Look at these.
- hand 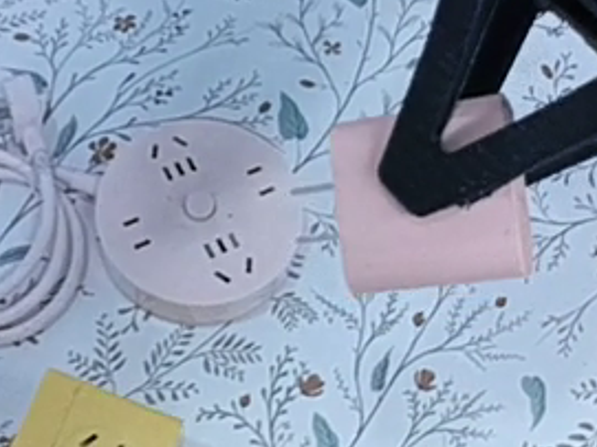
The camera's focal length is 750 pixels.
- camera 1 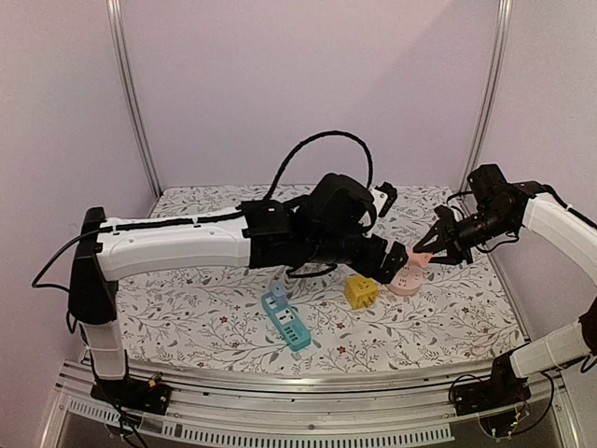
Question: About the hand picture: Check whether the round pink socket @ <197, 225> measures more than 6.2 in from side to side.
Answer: nope

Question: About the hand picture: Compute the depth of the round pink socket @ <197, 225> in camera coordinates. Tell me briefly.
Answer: Estimated at 13.7 in.

